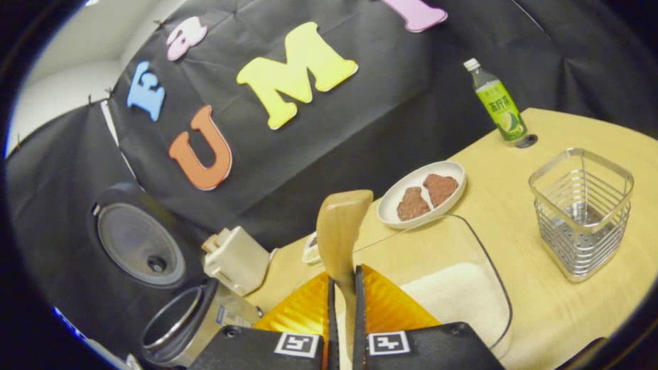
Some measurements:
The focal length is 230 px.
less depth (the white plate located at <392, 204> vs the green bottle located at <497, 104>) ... The green bottle
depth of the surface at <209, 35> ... 0.65 m
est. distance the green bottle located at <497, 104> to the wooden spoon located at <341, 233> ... 0.46 m
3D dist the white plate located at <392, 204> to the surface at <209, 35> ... 1.01 m
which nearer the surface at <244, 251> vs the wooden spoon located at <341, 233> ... The wooden spoon located at <341, 233>
